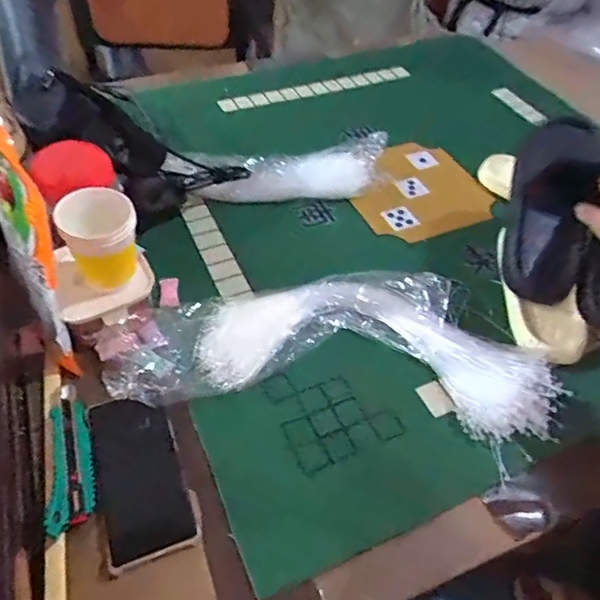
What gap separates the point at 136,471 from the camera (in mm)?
713

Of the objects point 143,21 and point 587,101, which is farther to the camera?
point 143,21

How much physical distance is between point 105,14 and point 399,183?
1074 millimetres

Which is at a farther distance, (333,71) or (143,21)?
(143,21)

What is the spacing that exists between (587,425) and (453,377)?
14.1 centimetres

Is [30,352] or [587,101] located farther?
[587,101]

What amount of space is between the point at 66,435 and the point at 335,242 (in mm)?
425

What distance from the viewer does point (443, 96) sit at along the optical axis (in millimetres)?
1055

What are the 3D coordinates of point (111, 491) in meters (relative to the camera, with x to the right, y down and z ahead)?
(-0.253, 0.257, 0.693)

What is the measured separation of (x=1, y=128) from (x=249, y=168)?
1.255ft

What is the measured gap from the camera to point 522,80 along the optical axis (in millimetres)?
955

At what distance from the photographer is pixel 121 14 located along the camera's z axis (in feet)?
4.61

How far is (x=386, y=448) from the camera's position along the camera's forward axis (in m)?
0.54

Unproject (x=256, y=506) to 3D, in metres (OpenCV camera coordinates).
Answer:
(-0.047, 0.223, 0.558)

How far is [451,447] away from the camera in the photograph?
536 millimetres

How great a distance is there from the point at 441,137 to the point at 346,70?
277 mm

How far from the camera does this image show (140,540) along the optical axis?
2.242ft

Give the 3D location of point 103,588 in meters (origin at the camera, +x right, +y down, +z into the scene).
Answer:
(-0.161, 0.237, 0.425)

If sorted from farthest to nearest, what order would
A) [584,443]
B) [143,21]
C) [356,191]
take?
1. [143,21]
2. [356,191]
3. [584,443]

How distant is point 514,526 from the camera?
482 mm

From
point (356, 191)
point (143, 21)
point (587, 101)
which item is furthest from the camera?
point (143, 21)

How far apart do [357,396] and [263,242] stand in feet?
0.95

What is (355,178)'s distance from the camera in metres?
0.79
